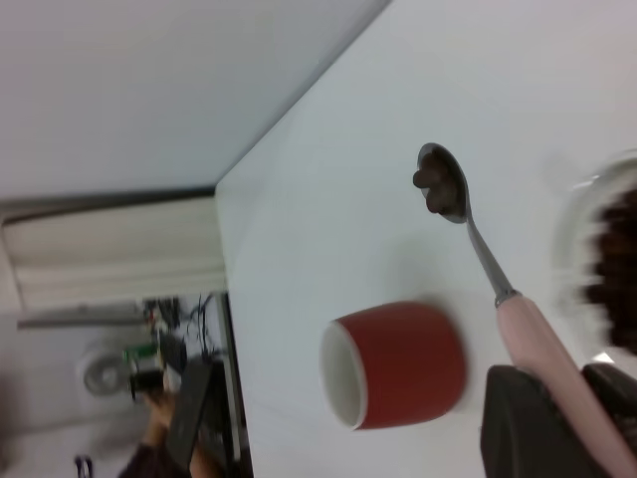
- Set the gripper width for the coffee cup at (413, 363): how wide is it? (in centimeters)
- approx. 10.6 centimetres
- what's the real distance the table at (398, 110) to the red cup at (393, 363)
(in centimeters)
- approx. 20.0 centimetres
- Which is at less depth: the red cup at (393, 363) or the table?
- the red cup
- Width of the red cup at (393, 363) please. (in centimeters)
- approx. 10.8 centimetres
